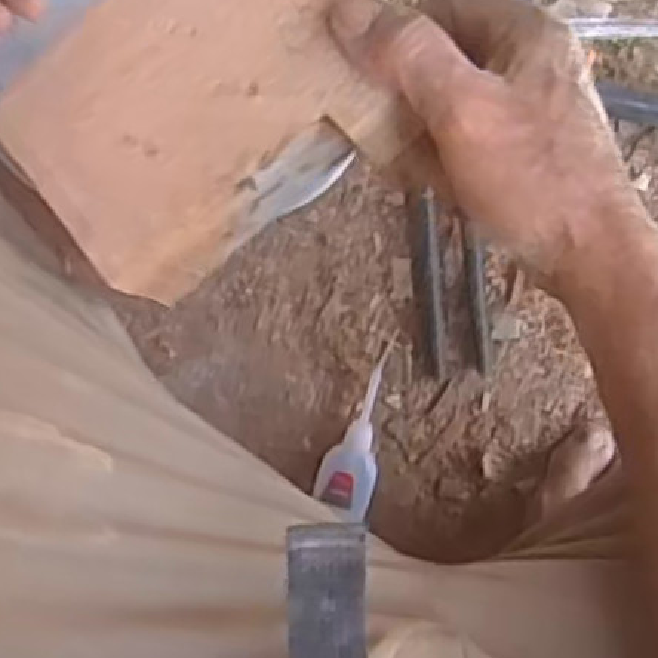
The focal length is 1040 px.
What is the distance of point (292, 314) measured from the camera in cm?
65.5

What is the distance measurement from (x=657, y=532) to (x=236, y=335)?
14.53 inches

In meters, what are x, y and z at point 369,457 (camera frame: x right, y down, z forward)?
(0.026, 0.080, 0.652)

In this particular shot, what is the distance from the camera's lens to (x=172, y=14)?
15.84 inches

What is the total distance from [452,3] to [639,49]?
0.880 ft

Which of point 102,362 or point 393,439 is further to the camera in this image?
point 393,439

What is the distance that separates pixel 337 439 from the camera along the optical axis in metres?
0.659

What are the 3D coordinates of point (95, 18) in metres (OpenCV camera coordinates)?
(-0.087, -0.118, 0.407)

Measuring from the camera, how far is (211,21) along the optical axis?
0.400 metres

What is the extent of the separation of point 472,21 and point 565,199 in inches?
3.76

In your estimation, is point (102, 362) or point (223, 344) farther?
point (223, 344)

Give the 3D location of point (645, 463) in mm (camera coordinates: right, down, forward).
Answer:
(105, 45, 337)

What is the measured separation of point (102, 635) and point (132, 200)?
0.157m

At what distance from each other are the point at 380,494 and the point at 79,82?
13.65 inches

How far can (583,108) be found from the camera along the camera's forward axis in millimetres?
368

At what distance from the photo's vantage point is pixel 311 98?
387 mm

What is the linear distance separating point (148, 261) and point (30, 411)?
2.82 inches

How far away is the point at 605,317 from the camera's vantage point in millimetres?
348

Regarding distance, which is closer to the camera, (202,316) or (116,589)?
(116,589)

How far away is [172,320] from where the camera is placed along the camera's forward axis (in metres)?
0.655

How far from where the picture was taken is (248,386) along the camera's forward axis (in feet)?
2.165

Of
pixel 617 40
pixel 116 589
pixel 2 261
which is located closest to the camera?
pixel 116 589

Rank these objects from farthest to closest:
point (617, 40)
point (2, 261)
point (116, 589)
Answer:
point (617, 40), point (2, 261), point (116, 589)
